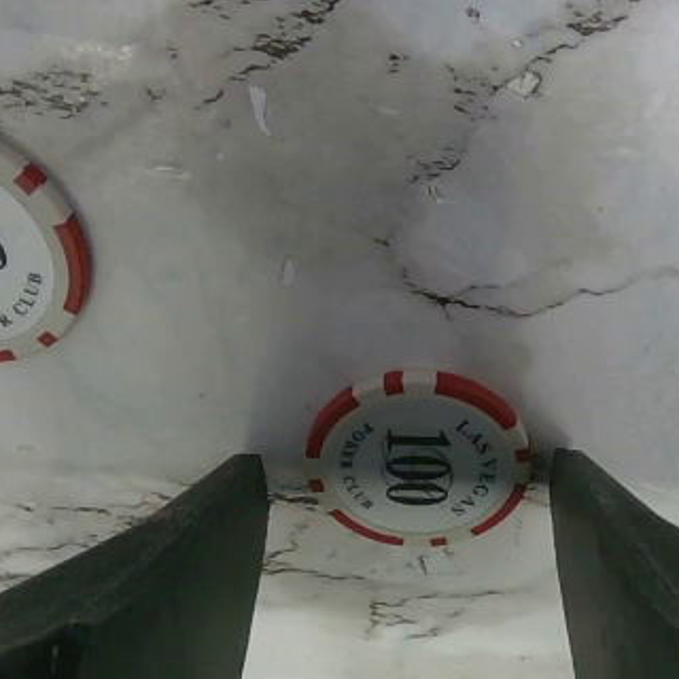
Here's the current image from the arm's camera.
Teleop here, how wide is the red-and-white chip seen at [416, 453] so I can set the jaws (millimetres)?
Answer: ~40 millimeters
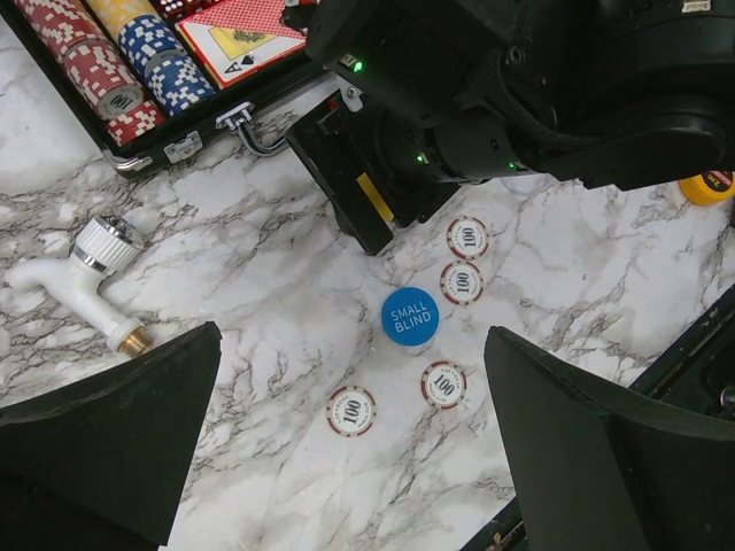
Teleop here, how wide is the blue disc seen at [409, 316] so I can set the jaws (millimetres)?
Answer: ~50 millimeters
